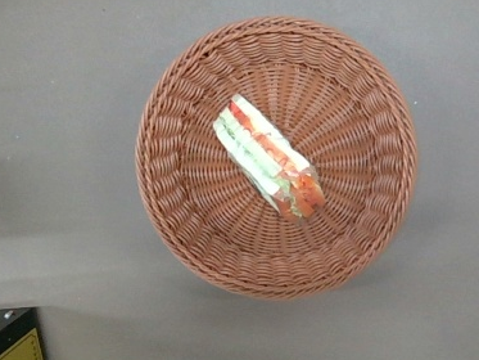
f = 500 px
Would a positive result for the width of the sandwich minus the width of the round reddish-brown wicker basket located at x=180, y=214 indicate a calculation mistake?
Yes.
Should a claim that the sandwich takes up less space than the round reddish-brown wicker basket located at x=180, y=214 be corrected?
No.
